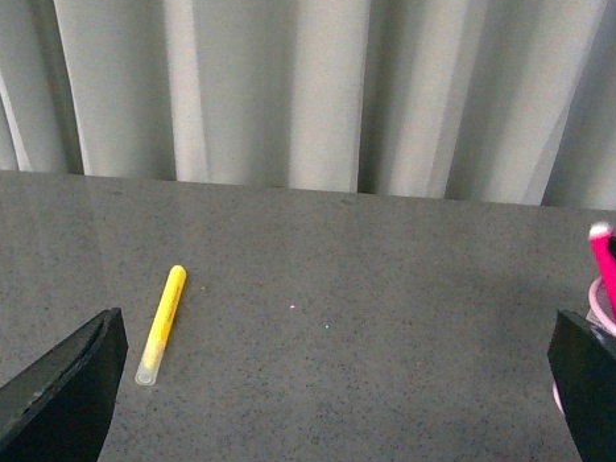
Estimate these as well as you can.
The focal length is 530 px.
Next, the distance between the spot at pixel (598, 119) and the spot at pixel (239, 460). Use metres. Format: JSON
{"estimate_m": 0.585}
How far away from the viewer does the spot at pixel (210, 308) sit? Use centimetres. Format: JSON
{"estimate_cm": 47.6}
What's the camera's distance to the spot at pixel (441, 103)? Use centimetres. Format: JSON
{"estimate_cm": 60.8}
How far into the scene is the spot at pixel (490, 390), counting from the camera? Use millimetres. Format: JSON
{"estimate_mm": 418}
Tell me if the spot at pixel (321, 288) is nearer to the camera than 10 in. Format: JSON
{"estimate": false}
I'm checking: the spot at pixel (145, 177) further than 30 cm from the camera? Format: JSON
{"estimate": true}
